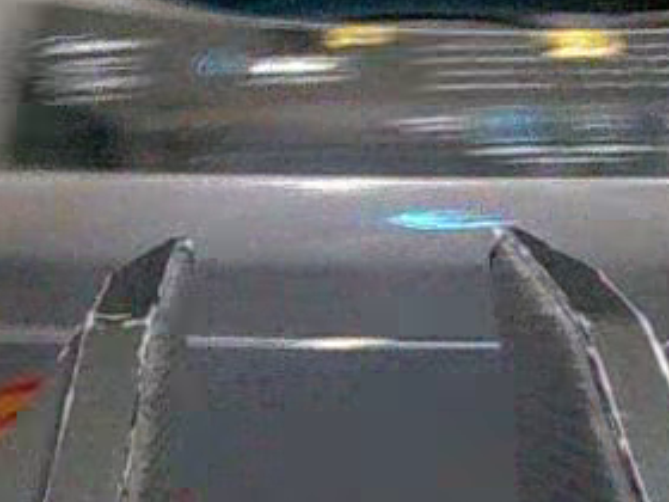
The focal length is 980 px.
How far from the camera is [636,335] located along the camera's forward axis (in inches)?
3.59

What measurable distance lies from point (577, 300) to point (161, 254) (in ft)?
0.14

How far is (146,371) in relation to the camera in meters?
0.08

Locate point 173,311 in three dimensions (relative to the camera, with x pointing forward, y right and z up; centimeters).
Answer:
(9.7, -1.6, -0.6)

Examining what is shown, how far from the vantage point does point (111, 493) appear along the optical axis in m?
0.07

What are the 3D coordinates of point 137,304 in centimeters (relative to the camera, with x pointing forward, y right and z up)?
(9.3, -1.9, -0.5)

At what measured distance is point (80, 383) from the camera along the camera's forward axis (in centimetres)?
8.2

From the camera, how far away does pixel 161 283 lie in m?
0.10

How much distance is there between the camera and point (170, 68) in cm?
35.7

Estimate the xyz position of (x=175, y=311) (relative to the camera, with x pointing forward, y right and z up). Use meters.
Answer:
(0.099, -0.016, -0.006)

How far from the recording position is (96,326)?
0.09 meters

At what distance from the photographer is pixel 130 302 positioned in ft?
0.31

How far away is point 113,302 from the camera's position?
9.5cm

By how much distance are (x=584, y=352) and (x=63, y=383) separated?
0.147ft
